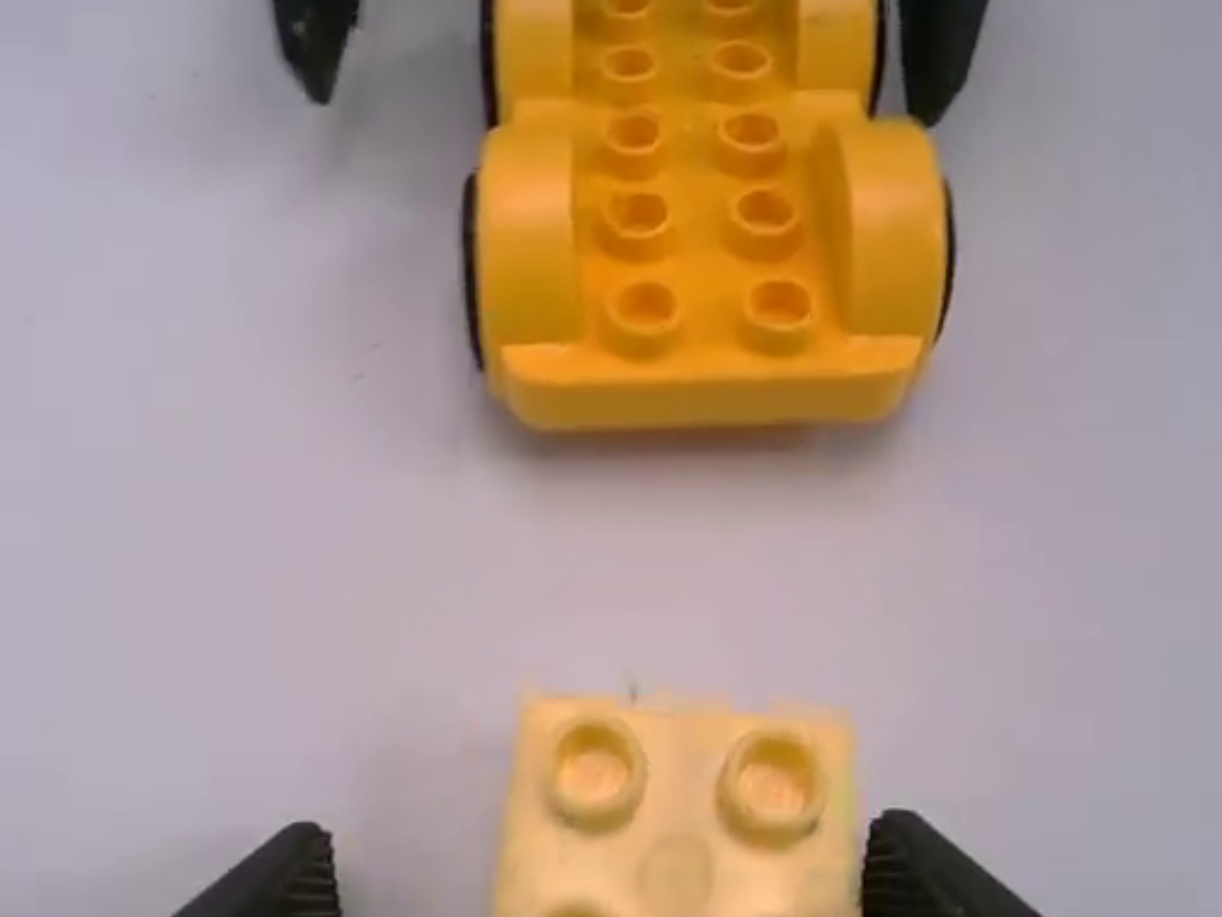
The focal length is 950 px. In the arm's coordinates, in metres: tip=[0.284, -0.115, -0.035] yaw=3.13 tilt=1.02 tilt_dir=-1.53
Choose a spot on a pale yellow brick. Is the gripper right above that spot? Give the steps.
Pale yellow brick: at (675, 869)
Going straight down, the gripper lands at: (602, 872)
Gap right in the picture: about 0.007 m
Gap up in the picture: about -0.003 m
Picture right, in the arm's axes = (cos(yaw), sin(yaw)) = (cos(3.13), sin(3.13)) = (-1.000, 0.012)
Picture up, in the arm's axes = (-sin(yaw), cos(yaw)) = (-0.012, -1.000)
Move = gap right * picture right + gap up * picture up = 0.007 * (-1.000, 0.012) + (-0.003) * (-0.012, -1.000) = (-0.007, 0.003) m
New position = tip + move = (0.284, -0.115) + (-0.007, 0.003) = (0.277, -0.112) m
Length of the move = sqrt((-0.007)^2 + 0.003^2) = 0.008 m
Lined up (within 0.02 m)? 0.008 < 0.02, so yes
